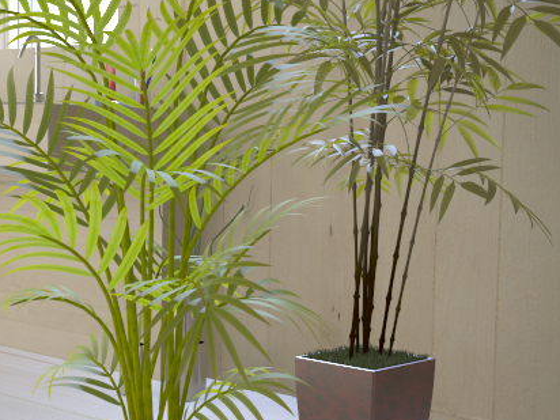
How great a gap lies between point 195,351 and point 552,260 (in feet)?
3.63

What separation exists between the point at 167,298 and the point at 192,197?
15 centimetres

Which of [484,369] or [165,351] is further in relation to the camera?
[484,369]

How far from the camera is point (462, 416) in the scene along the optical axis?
2888mm

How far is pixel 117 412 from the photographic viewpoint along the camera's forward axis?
3.02 meters

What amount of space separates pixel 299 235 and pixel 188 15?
1.49 meters

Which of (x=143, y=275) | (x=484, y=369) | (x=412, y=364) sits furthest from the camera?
(x=484, y=369)

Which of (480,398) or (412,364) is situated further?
(480,398)

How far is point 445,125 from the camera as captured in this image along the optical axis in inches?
101

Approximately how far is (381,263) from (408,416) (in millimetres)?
745

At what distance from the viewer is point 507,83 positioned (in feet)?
9.12

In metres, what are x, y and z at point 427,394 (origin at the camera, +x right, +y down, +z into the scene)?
(0.29, 0.37, 2.39)

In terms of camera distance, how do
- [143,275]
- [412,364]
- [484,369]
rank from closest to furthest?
[143,275] → [412,364] → [484,369]

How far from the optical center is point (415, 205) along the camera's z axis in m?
2.96

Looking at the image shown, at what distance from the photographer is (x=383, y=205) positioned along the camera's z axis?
9.94ft

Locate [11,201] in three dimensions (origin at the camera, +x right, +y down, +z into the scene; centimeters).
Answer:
(-87, -3, 387)

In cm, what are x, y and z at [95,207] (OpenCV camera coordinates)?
(-26, 0, 167)

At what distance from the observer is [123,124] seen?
1.72 meters

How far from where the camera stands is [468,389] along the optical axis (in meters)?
2.87

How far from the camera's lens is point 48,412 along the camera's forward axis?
300 centimetres

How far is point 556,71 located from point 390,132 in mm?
475

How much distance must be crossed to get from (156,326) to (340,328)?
582 mm
